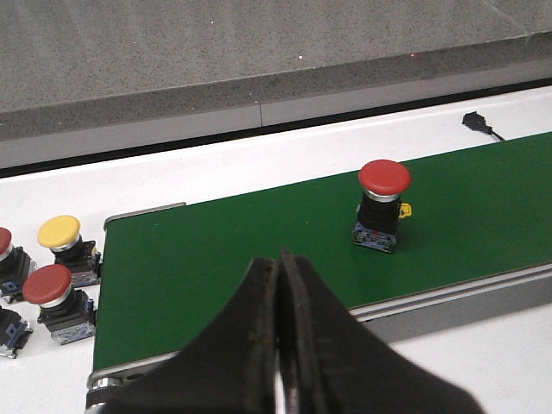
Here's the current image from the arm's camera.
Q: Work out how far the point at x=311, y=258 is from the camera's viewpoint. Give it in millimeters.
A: About 358 millimeters
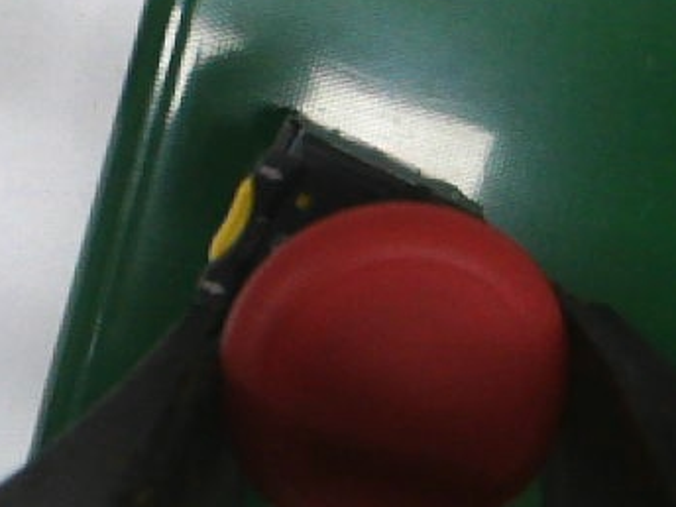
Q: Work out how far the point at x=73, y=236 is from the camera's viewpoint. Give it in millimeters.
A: About 254 millimeters
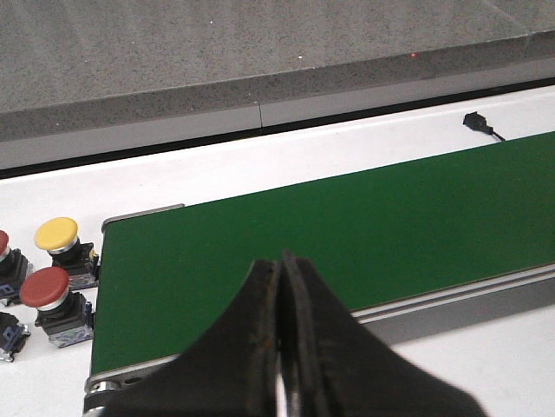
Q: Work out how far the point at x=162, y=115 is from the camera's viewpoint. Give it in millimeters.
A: About 557 millimeters
